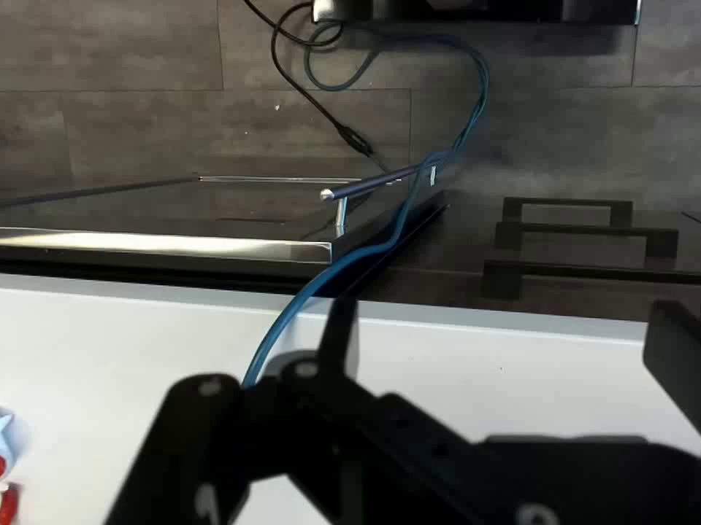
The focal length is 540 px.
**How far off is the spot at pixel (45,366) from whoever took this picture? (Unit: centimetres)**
48.3

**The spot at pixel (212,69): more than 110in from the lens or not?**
nope

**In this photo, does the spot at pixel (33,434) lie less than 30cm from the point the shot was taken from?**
nope

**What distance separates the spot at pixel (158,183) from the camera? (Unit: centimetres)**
103.9

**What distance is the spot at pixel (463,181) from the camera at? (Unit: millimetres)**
1141

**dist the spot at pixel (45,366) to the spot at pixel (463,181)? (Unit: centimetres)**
86.9

